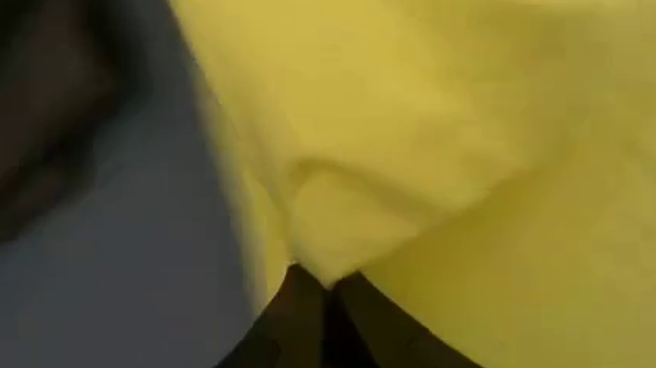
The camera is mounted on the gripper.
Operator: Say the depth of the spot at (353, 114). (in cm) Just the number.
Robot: 12.8
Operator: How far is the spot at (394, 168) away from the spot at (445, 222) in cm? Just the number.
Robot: 1.9
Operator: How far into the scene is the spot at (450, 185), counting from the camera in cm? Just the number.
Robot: 12.9
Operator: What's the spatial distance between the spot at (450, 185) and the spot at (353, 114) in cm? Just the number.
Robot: 3.0
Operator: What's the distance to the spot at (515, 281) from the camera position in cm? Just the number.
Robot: 12.9
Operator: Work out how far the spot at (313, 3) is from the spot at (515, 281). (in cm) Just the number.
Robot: 8.7
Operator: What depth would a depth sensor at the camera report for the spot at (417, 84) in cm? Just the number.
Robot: 13.1
